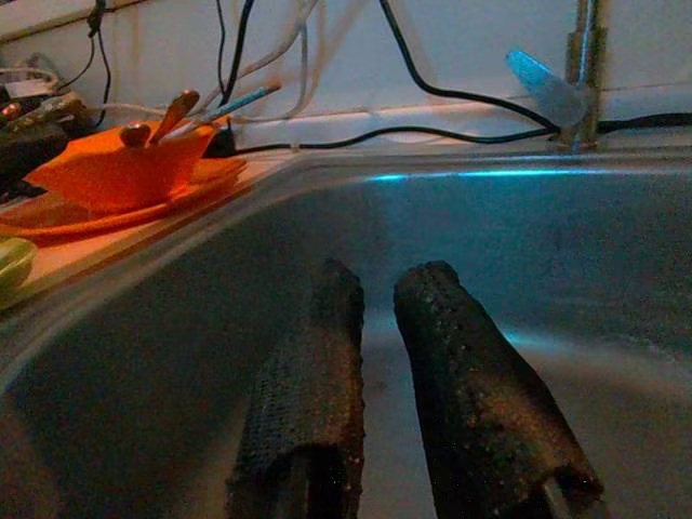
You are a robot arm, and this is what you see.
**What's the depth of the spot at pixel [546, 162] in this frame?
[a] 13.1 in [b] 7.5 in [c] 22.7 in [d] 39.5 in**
a

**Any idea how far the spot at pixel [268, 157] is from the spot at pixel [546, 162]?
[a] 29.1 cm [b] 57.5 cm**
a

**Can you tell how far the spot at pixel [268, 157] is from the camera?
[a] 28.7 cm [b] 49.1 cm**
b

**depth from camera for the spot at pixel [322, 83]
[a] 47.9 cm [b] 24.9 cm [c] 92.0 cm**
a

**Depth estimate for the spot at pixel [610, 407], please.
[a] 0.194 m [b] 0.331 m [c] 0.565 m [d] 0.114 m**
b

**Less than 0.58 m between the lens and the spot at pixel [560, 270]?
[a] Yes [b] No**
a

